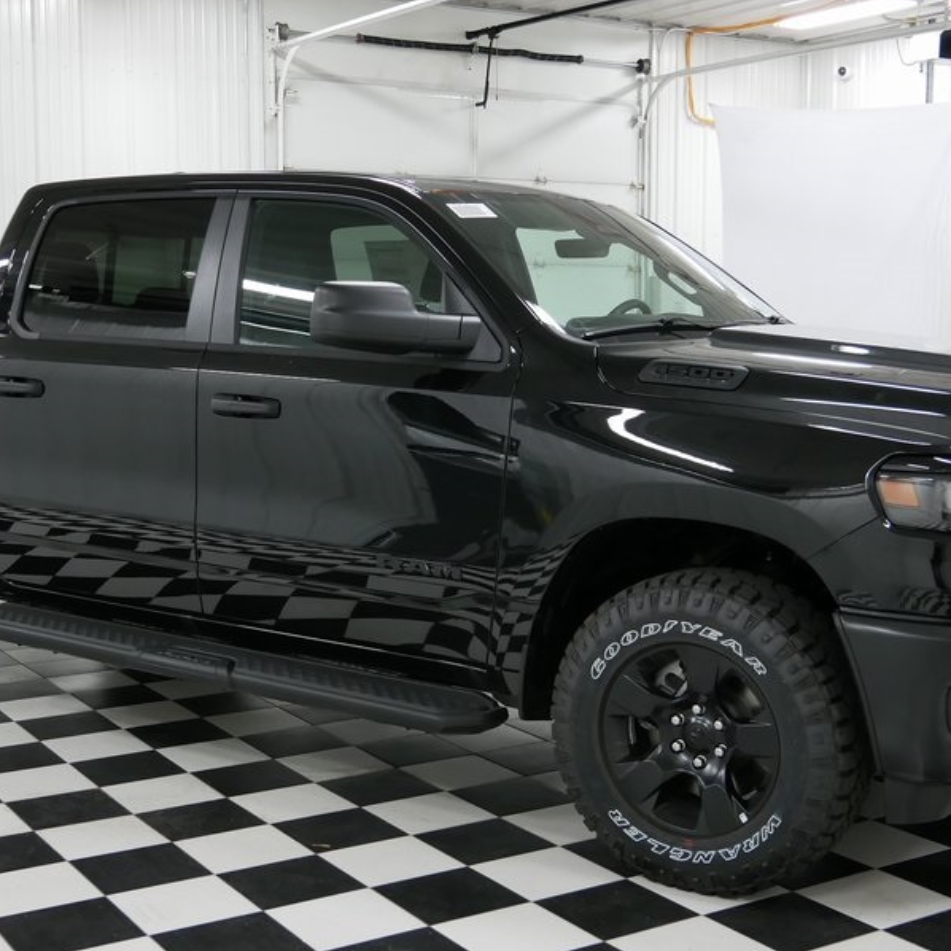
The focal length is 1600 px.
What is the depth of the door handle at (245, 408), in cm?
479.1
